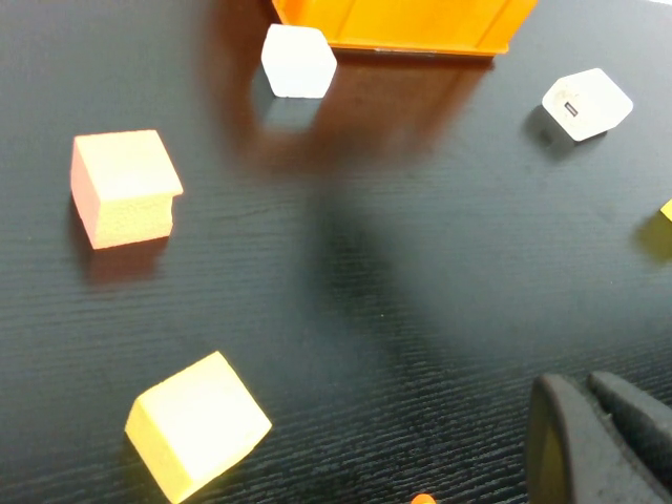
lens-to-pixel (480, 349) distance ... 349 millimetres
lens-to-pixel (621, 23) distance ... 680 millimetres
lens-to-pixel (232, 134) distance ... 374 millimetres
